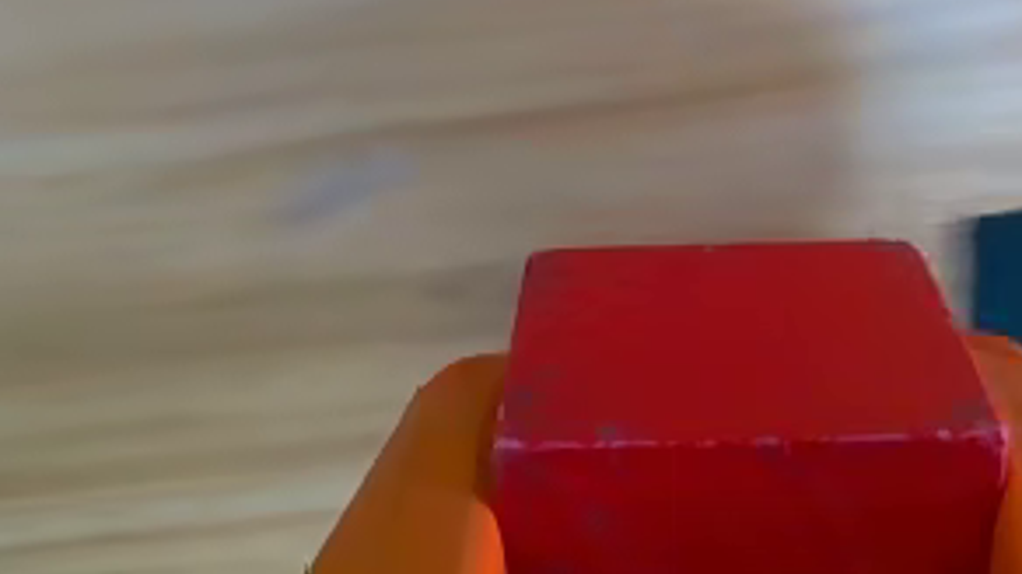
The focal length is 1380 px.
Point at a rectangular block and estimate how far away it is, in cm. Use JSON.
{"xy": [750, 467], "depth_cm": 10.7}
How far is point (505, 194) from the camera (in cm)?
17.0
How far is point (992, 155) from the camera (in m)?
0.169
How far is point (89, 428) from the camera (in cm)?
18.5
